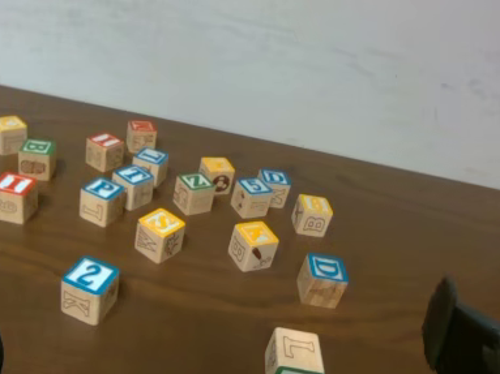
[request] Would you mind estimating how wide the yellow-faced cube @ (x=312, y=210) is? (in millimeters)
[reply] The yellow-faced cube @ (x=312, y=210): about 36 mm.
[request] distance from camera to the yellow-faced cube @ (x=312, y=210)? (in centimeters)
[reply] Maybe 42 cm.
